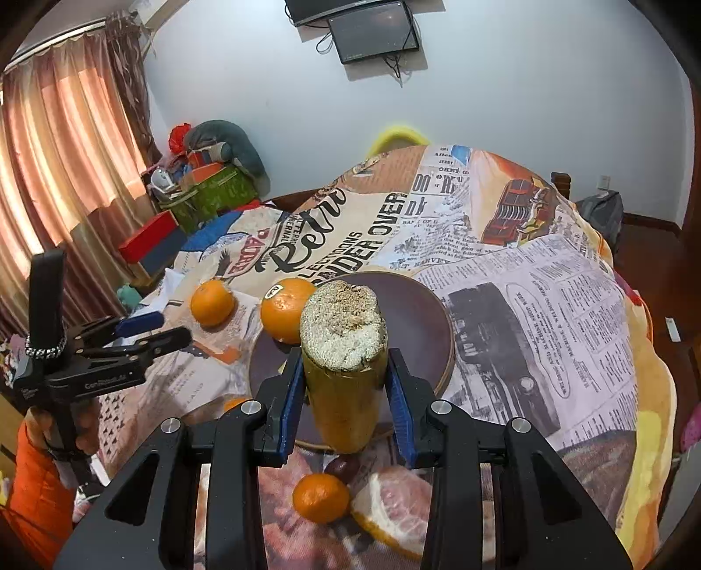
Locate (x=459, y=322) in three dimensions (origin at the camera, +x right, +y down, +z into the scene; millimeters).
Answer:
(110, 29, 238)

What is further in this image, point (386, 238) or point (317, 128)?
point (317, 128)

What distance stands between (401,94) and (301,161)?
0.73 metres

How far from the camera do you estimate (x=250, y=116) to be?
137.2cm

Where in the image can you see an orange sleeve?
(37, 496)

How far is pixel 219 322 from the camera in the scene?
12.89 inches

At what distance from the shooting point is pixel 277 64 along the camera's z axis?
3.598 feet

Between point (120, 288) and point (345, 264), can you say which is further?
point (120, 288)

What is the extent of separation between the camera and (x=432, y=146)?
22.69 inches

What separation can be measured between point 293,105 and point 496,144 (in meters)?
1.14

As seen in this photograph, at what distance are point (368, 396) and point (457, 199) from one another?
45.3 centimetres

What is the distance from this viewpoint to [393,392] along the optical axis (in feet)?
0.30

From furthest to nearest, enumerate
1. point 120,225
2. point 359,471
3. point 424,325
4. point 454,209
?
point 120,225
point 454,209
point 424,325
point 359,471

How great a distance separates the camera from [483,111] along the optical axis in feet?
3.29

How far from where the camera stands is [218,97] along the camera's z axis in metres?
1.31

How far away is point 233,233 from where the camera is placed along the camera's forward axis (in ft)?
3.26

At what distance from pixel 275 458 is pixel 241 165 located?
178.7cm

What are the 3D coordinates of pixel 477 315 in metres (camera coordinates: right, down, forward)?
(0.129, 0.023, 0.236)
